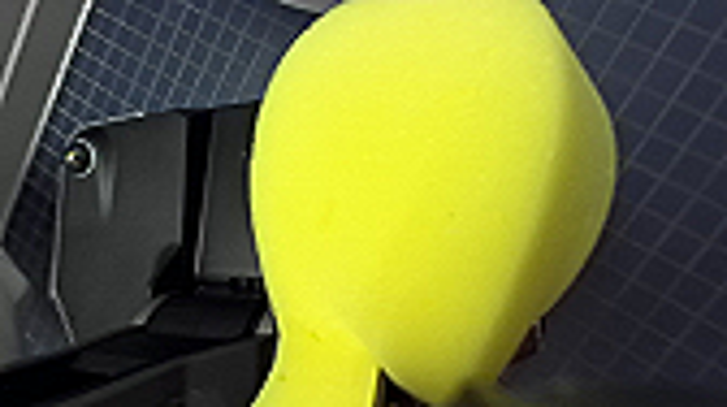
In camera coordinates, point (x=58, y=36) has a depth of 86.8 centimetres.
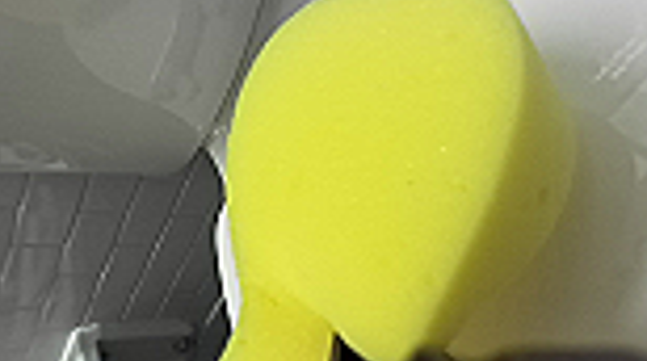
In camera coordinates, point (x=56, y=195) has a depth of 59.5 centimetres.
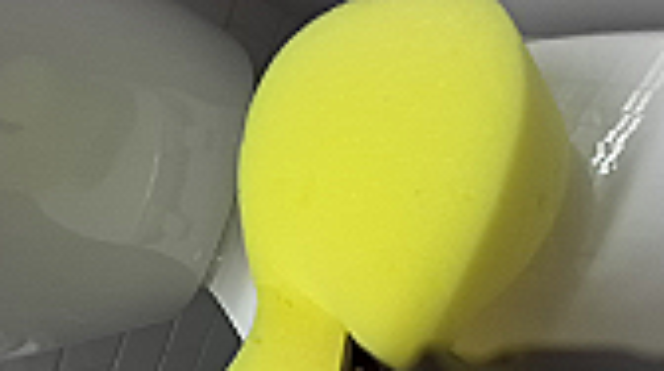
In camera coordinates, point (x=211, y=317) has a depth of 67.7 centimetres.
